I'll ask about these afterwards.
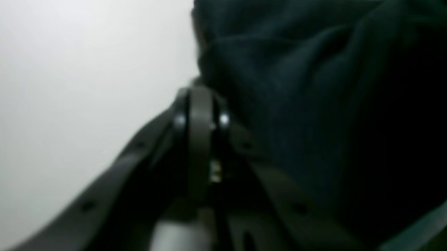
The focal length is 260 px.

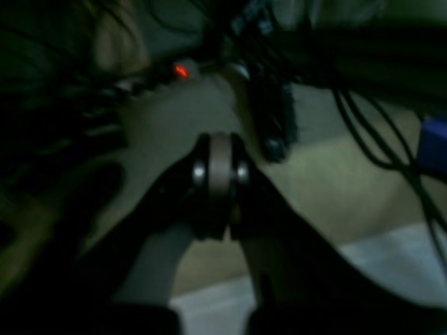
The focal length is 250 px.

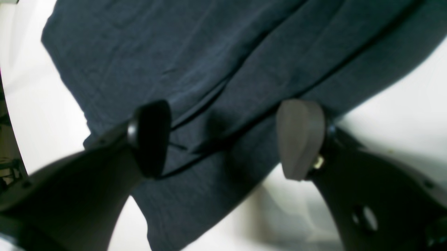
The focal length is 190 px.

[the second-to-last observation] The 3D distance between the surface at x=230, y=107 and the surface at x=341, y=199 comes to 0.390m.
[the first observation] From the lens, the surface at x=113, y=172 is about 0.070m away.
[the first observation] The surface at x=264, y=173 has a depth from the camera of 0.076m.
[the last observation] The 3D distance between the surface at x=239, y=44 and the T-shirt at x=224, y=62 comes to 0.014m.
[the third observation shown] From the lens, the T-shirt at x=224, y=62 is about 0.123m away.
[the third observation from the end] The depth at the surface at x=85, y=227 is 0.052m.
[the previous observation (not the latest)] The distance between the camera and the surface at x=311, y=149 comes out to 0.593m.
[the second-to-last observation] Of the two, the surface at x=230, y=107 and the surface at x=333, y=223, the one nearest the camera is the surface at x=230, y=107.
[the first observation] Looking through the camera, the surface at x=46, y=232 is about 0.051m away.
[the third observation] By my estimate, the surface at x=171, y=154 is 0.161m from the camera.
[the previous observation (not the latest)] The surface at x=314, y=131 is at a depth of 0.574m.
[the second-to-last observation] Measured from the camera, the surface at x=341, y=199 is 0.672m away.
